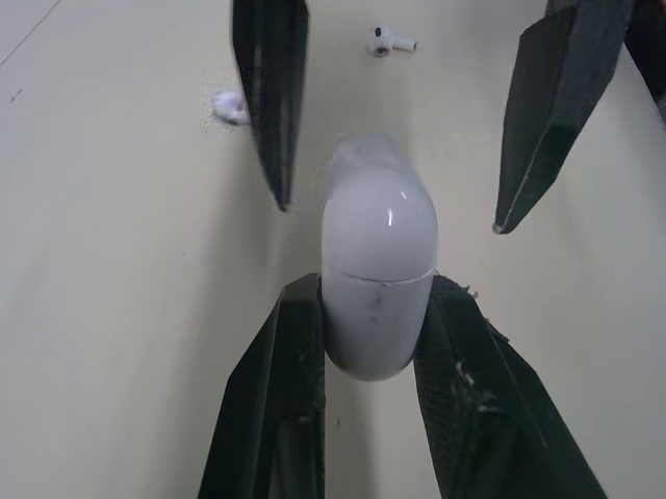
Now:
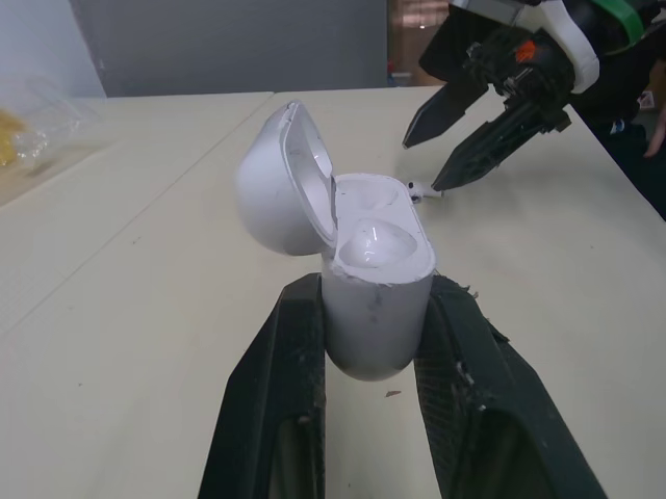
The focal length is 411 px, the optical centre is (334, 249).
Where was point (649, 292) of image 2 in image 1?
[628, 183]
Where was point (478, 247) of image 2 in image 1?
[455, 121]
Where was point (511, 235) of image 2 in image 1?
[492, 107]
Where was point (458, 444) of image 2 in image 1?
on the gripper
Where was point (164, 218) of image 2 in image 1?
[56, 63]
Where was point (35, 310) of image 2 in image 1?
out of view
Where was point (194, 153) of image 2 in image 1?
out of view
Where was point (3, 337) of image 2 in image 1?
out of view
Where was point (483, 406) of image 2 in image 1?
on the gripper
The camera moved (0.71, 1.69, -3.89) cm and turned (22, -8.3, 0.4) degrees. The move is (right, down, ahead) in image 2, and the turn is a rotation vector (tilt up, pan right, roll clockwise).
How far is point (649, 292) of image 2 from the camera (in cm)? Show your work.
In image 1: (628, 183)
Lens distortion: small
Without the rotation = (628, 183) rotated by (-22, 8.3, -0.4) degrees = (734, 342)
Disparity in x = 734 - 649 = 85 px
Pixels from centre = 734 - 334 = 400 px
Depth = (focal length * move right - pixels from centre * move ahead) / disparity = (411 * 0.71 - 400 * (-3.89)) / 85 = (291.81 - (-1556)) / 85 = 1847.81 / 85 = 21.7 cm
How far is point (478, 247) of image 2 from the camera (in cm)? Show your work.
In image 1: (455, 121)
Lens distortion: small
Without the rotation = (455, 121) rotated by (-22, 8.3, -0.4) degrees = (516, 280)
Disparity in x = 516 - 478 = 38 px
Pixels from centre = 516 - 334 = 182 px
Depth = (focal length * move right - pixels from centre * move ahead) / disparity = (411 * 0.71 - 182 * (-3.89)) / 38 = (291.81 - (-707.98)) / 38 = 999.79 / 38 = 26.3 cm
